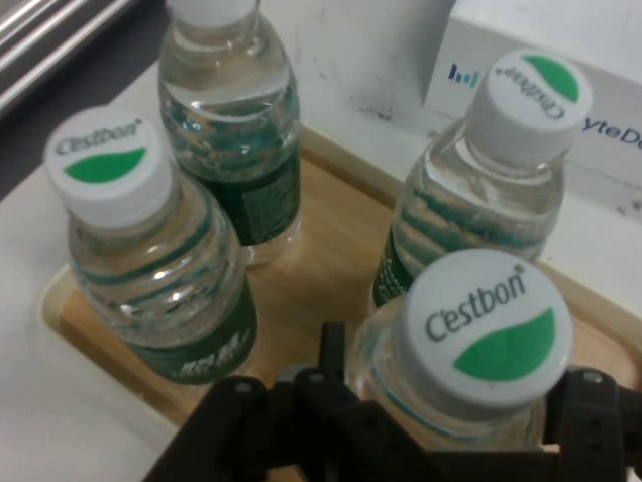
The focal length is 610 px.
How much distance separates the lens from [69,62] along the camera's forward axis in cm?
46.8

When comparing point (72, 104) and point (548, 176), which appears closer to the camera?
point (548, 176)

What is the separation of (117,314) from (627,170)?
1.045 feet

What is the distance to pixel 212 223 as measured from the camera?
210 mm

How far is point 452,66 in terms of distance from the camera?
37.6cm

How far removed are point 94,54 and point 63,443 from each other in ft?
1.010

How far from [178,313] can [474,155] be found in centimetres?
11.2

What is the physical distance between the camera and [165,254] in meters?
0.190

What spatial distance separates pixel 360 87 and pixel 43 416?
27.7 cm

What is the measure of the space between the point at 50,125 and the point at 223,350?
0.316m

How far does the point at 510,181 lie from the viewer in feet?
0.623

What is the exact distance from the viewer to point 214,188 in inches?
10.60

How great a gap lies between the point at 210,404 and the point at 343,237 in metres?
0.248

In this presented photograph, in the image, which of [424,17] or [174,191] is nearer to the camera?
[174,191]

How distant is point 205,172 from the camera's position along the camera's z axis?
0.261 m

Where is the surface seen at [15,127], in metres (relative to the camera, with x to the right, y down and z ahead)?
(-0.226, -0.084, 0.458)

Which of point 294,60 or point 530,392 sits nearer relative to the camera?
point 530,392

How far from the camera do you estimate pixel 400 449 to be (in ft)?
0.324

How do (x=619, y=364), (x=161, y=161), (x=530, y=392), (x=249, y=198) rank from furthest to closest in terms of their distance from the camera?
(x=619, y=364) → (x=249, y=198) → (x=161, y=161) → (x=530, y=392)

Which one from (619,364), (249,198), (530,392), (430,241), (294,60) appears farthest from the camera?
(294,60)

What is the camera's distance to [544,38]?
1.422 feet

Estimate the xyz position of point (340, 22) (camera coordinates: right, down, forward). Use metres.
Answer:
(0.014, -0.156, 0.439)

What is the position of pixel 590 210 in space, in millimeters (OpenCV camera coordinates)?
(165, -19, 378)
